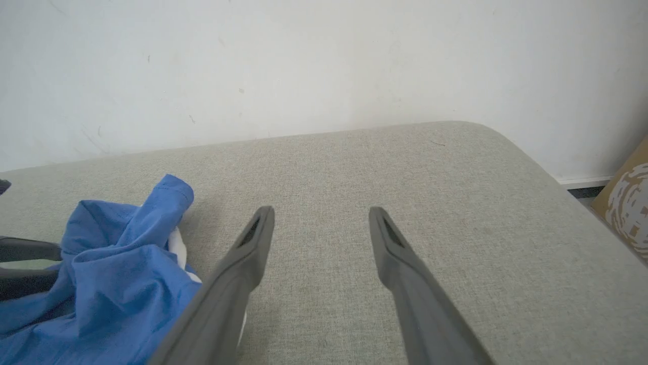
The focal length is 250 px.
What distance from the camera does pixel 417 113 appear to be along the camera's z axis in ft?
1.721

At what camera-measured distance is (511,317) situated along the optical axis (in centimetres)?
17.6

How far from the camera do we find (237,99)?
50.6cm

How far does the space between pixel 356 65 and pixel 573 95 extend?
1.512 ft

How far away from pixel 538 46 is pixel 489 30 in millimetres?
105

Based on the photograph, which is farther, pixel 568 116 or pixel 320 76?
pixel 568 116

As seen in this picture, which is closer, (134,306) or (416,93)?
(134,306)

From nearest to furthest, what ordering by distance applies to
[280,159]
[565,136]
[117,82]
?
[280,159]
[117,82]
[565,136]

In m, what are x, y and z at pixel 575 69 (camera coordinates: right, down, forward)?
(0.490, -0.257, 0.457)

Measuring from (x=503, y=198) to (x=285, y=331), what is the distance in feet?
0.838

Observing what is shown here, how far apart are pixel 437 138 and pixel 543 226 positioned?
0.606 feet

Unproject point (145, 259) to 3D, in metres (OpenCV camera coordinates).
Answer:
(-0.131, 0.043, 0.179)

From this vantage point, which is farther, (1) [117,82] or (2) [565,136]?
(2) [565,136]

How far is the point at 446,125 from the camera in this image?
416 mm

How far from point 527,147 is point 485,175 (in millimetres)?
414

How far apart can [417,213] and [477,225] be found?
0.055 m

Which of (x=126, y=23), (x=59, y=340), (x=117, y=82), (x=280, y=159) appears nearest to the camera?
(x=59, y=340)

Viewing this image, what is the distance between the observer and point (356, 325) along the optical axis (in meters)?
0.179

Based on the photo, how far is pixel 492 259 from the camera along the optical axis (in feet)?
0.687

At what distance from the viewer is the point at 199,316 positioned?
2.40 inches

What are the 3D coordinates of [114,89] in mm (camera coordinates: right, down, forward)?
(-427, -227, 489)

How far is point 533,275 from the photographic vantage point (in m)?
0.197

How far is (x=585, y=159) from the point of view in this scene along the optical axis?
0.598m
